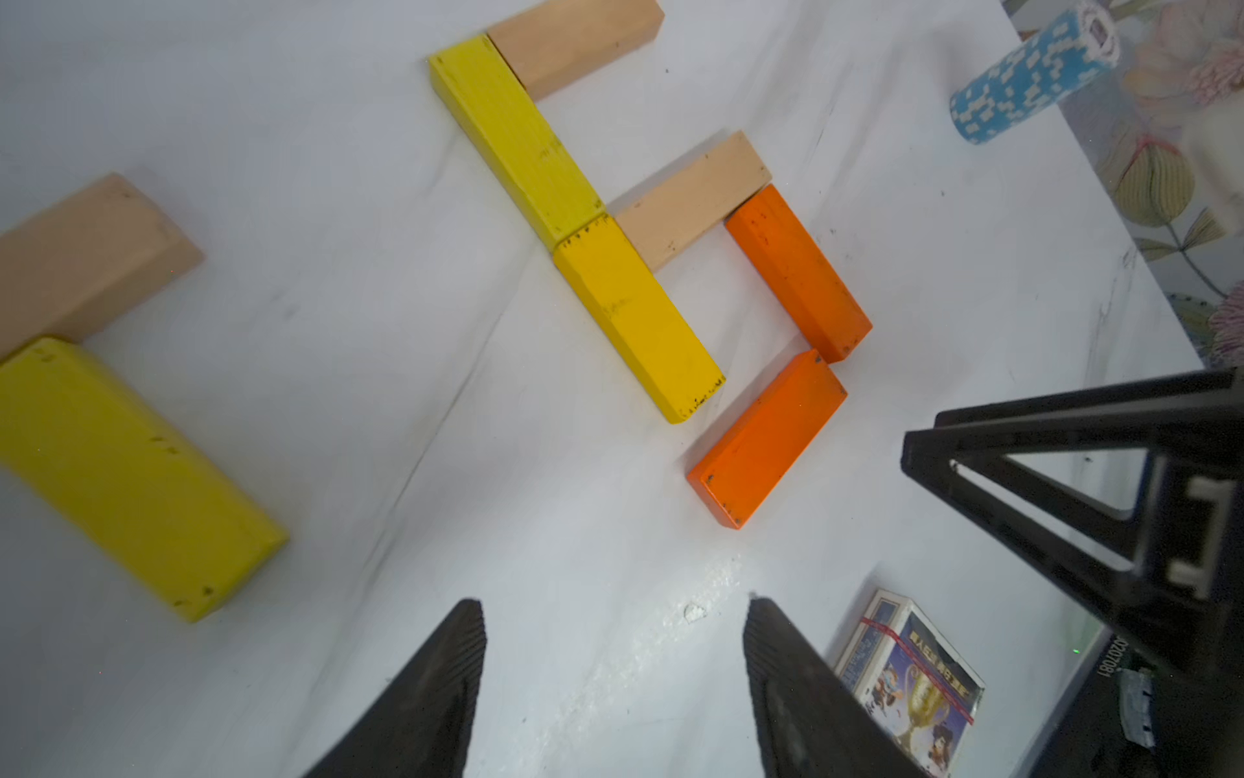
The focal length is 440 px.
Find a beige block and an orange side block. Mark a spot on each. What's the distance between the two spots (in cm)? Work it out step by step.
Beige block: pixel (714, 185), depth ≈ 21.4 cm
Orange side block: pixel (753, 455), depth ≈ 19.7 cm
Difference across the image ≈ 12.2 cm
Depth difference = 21.4 - 19.7 = 1.7 cm
Total distance = √(difference across the image² + depth difference²) = √(12.2² + 1.7²) = 12.3 cm
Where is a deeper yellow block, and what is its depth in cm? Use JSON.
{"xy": [105, 460], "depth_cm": 13.2}
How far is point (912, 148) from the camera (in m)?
0.281
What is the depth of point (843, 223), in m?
0.253
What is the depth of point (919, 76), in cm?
29.4
